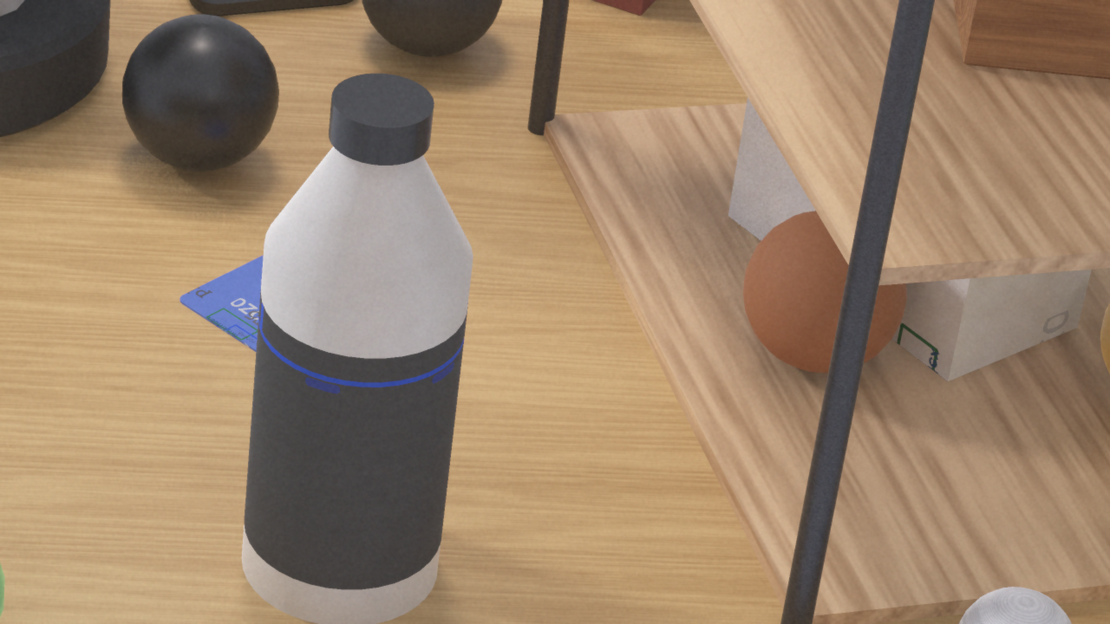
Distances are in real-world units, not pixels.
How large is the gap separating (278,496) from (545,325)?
192 millimetres

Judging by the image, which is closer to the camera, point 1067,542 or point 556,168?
point 1067,542

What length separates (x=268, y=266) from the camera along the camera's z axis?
3.359 ft

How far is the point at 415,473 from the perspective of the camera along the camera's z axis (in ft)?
3.451

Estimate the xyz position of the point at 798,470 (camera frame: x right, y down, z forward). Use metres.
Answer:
(0.082, 0.053, 1.159)

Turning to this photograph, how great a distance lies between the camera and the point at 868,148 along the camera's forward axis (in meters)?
1.075

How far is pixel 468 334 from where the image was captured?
3.980 feet

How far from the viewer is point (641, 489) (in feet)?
3.777

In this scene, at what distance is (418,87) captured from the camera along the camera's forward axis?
1011mm

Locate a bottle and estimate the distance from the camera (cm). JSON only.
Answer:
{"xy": [357, 369], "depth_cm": 102.0}

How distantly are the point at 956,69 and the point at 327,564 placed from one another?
261 mm

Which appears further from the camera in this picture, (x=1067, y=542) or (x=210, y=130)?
(x=210, y=130)

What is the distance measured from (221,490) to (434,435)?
0.108 m

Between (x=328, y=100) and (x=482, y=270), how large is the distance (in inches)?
4.85

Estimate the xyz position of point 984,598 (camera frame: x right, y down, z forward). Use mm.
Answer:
(134, 89, 1071)

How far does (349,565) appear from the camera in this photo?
1063 millimetres

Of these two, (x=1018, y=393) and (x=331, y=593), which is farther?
(x=1018, y=393)

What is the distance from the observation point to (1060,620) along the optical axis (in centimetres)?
106.3
